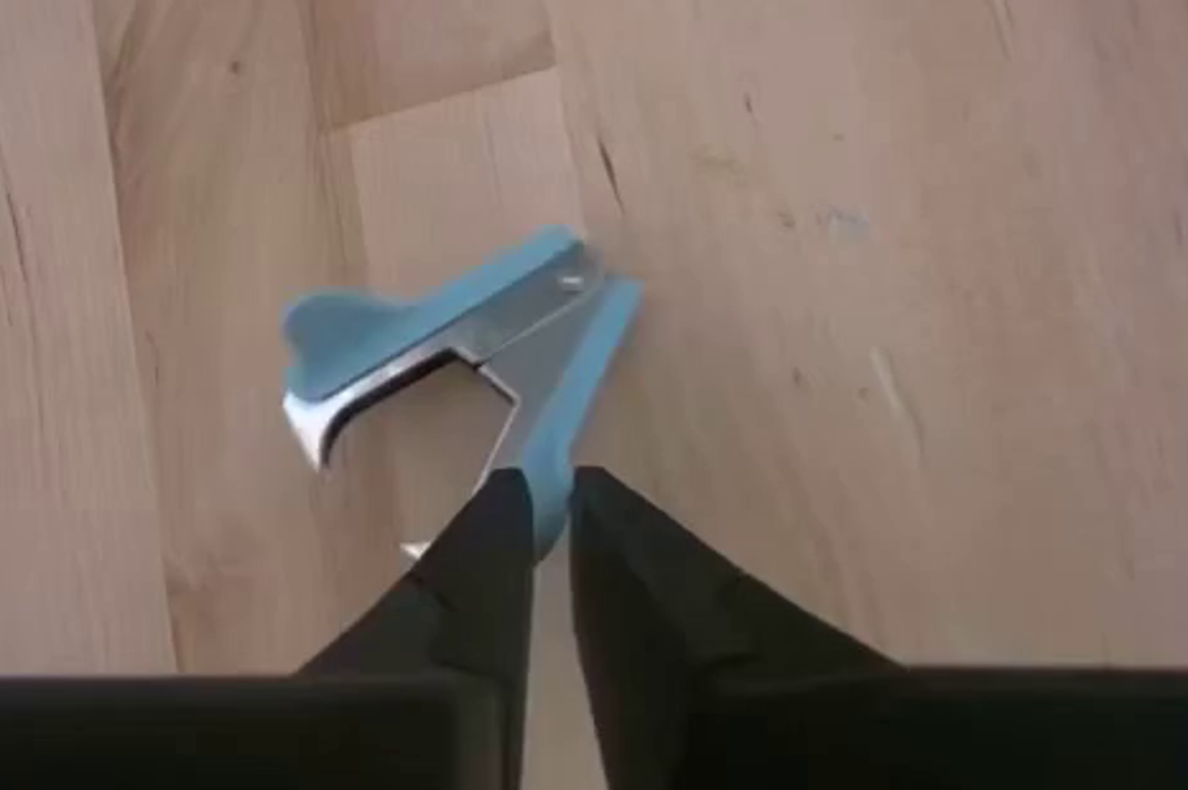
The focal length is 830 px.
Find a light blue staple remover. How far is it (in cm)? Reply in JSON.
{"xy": [528, 317], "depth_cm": 13.7}
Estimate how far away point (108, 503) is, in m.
0.165
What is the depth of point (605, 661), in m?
0.086
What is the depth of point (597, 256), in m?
0.139
